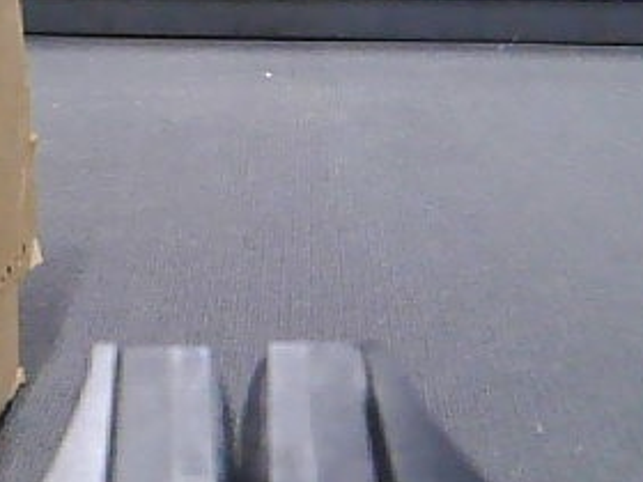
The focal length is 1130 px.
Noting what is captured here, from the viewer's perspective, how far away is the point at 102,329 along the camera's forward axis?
0.508m

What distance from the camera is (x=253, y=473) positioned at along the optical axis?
92 mm

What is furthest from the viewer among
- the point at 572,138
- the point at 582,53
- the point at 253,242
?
the point at 582,53

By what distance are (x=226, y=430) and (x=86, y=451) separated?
1.2cm

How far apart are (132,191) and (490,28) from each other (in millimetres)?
510

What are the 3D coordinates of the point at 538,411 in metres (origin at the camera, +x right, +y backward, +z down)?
(0.081, -0.444, 0.063)

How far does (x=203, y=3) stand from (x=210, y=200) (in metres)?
0.434

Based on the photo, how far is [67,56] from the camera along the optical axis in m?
0.948

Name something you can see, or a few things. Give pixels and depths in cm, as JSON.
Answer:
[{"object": "grey deck", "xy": [536, 226], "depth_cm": 60.9}]

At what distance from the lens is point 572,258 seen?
57.0cm

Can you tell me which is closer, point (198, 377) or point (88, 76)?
point (198, 377)

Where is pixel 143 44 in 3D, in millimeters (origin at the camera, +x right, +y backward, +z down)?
(-160, -999, -176)

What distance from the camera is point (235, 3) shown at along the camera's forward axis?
101.9 centimetres

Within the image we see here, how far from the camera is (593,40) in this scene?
1019 mm

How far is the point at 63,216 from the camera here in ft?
2.014

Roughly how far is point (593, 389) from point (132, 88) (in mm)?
496

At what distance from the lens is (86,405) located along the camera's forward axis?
10.2 centimetres

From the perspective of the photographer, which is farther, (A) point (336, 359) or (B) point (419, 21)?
(B) point (419, 21)
